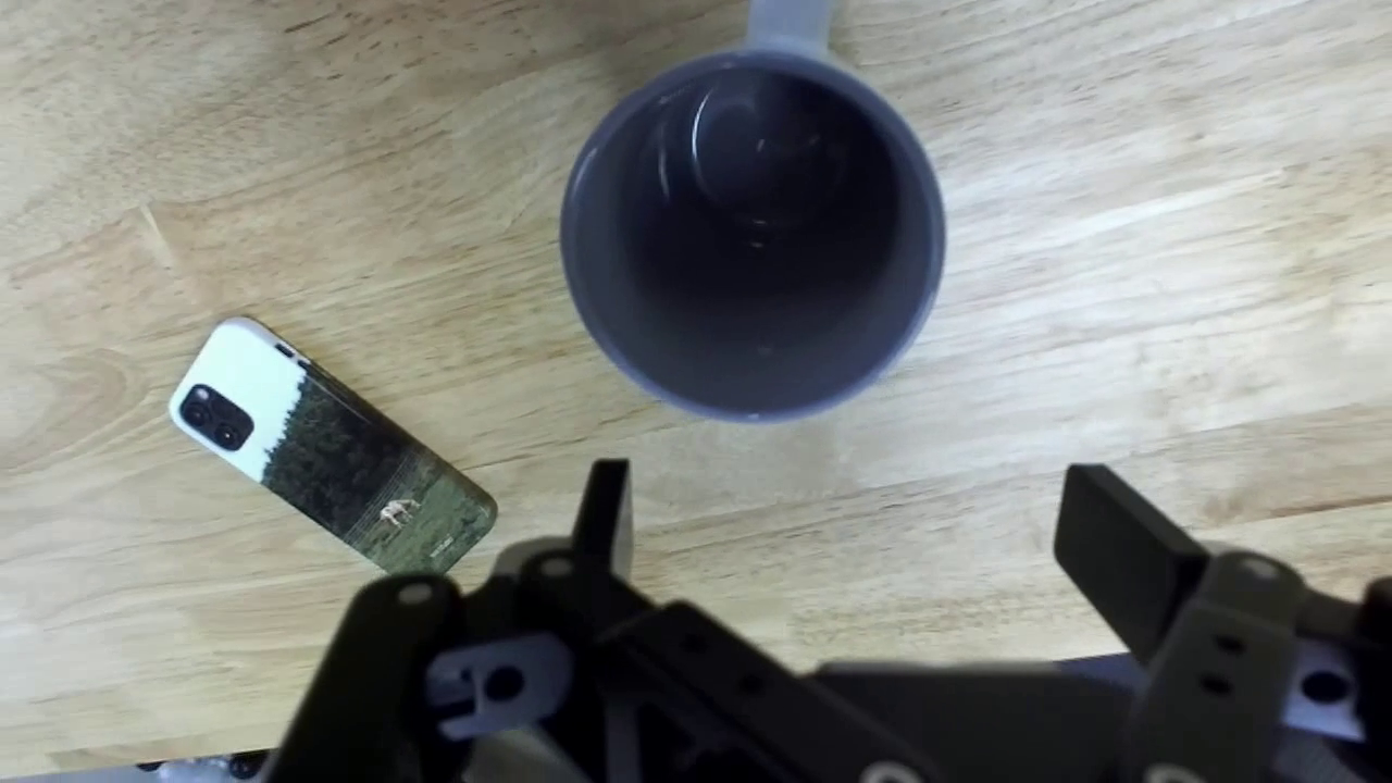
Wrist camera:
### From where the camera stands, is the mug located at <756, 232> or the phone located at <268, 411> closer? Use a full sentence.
The mug located at <756, 232> and the phone located at <268, 411> differ in depth, and the closer of them is the mug.

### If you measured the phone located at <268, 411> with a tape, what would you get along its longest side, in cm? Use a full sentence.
Along its longest axis, the phone located at <268, 411> measures 14.9 cm.

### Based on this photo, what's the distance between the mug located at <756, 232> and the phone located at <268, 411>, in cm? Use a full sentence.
distance from the mug located at <756, 232> to the phone located at <268, 411> is roughly 23.8 cm

